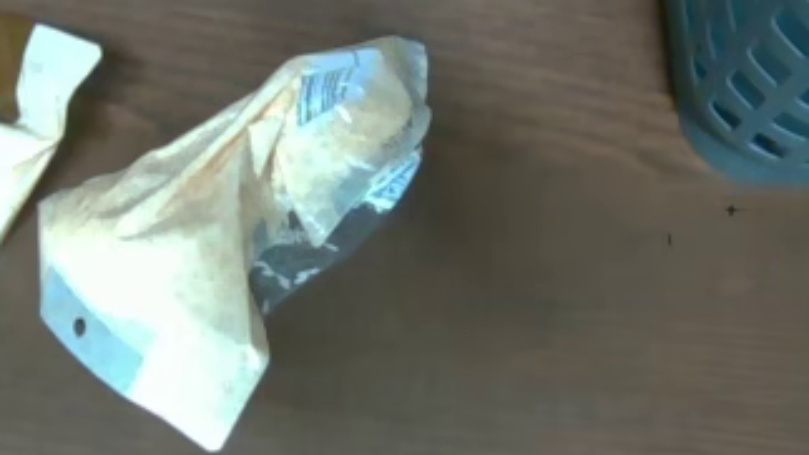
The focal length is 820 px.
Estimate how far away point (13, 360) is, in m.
0.354
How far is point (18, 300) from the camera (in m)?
0.362
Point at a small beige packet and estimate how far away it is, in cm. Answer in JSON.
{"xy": [182, 242], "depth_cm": 31.5}
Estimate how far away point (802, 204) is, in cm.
41.3
